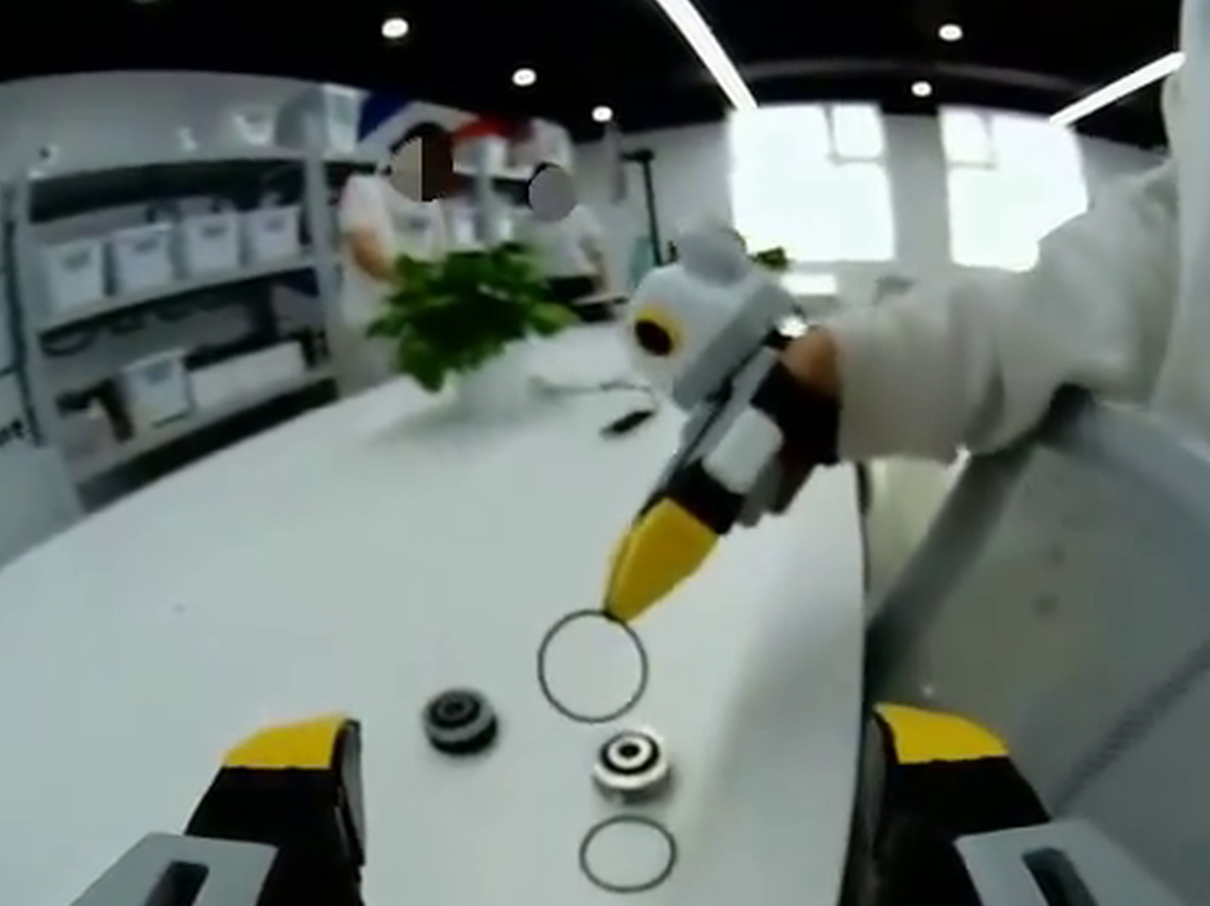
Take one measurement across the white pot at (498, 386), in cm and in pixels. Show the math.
Physical size ~ 12.9 cm
Edges: (463, 406), (527, 369)
Apparent size = sqrt((527 - 463)**2 + (406 - 369)**2) = 74 px
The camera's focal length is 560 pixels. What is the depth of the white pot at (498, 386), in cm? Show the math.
Distance from the camera = focal length * physical size / apparent size = 560 * 12.9 / 74 = 97.6 cm
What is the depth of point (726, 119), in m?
4.605
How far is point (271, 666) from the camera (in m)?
0.351
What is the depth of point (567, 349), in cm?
156.2
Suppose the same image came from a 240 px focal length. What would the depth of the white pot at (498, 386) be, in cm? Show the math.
Distance from the camera = focal length * physical size / apparent size = 240 * 12.9 / 74 = 41.8 cm
